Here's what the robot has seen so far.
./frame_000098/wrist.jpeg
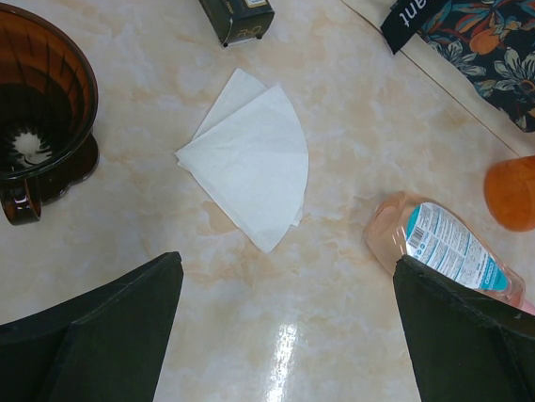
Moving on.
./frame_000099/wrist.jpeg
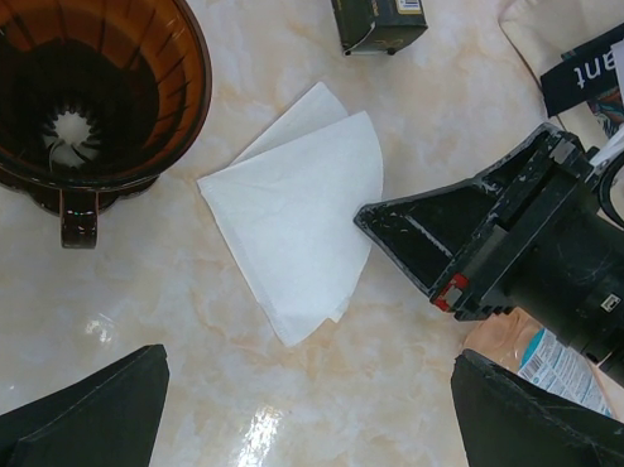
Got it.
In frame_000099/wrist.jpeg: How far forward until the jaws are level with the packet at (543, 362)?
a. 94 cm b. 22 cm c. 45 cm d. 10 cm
d.
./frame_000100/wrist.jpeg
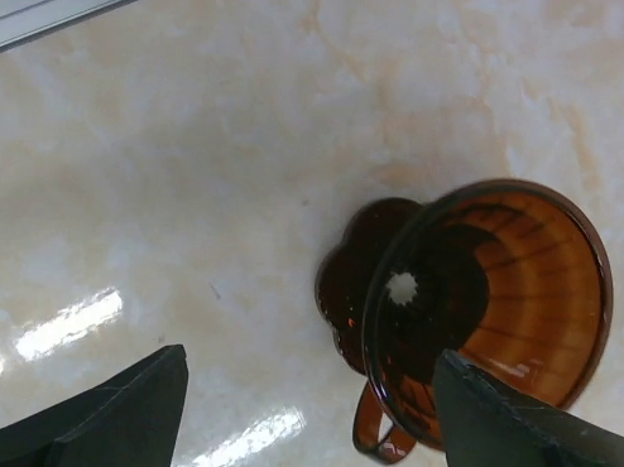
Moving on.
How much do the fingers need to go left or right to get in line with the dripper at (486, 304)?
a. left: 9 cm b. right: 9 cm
b.
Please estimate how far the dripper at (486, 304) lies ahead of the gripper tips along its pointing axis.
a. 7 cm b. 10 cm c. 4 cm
a.
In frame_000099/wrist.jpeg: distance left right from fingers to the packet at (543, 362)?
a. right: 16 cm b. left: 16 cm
a.
